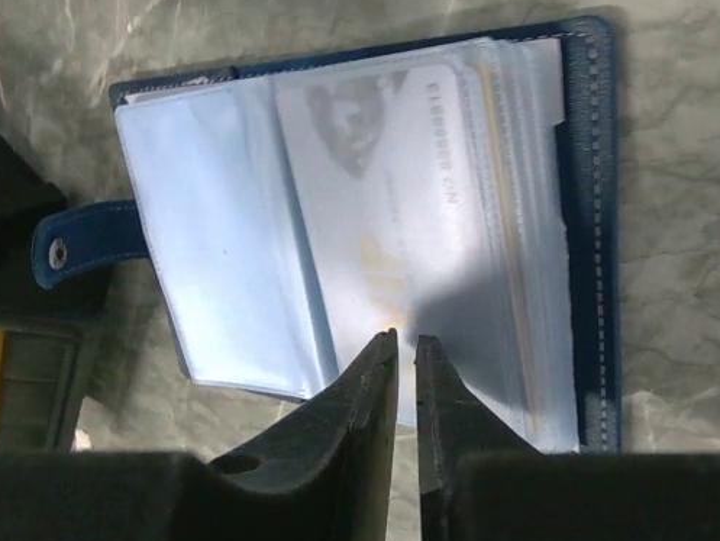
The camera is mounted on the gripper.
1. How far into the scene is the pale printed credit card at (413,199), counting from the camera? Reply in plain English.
By my estimate, the pale printed credit card at (413,199) is 5.5 inches from the camera.
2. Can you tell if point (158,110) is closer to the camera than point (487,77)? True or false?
False
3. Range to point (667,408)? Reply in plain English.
The depth of point (667,408) is 5.4 inches.
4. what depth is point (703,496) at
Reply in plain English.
Point (703,496) is at a depth of 1.2 inches.
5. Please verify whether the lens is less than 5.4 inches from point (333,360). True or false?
False
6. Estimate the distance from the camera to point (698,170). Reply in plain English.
In camera coordinates, point (698,170) has a depth of 4.6 inches.
